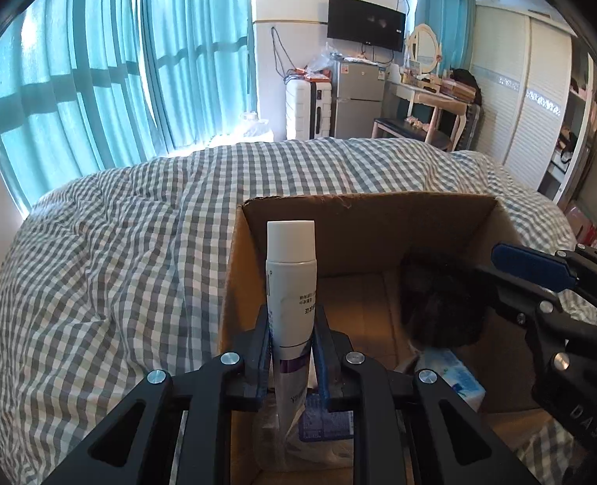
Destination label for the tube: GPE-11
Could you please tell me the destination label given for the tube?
GPE-11

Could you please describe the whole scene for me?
A black gripper is holding a white tube with a white cap over an open cardboard box, which sits on a bed with a checked cover. A few items, including a blue and white packet, are inside the box. Behind the bed are turquoise curtains, a suitcase, a small fridge, a wall-mounted screen, a dressing table and a white wardrobe.

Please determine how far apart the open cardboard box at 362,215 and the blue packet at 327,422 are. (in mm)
About 142 millimetres.

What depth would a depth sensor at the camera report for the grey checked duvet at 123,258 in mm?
Close to 245 millimetres.

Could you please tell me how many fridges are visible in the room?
There is one fridge.

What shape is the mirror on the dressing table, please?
Oval

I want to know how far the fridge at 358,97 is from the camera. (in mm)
About 1524 millimetres.

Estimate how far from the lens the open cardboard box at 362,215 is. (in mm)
The open cardboard box at 362,215 sits about 171 millimetres away.

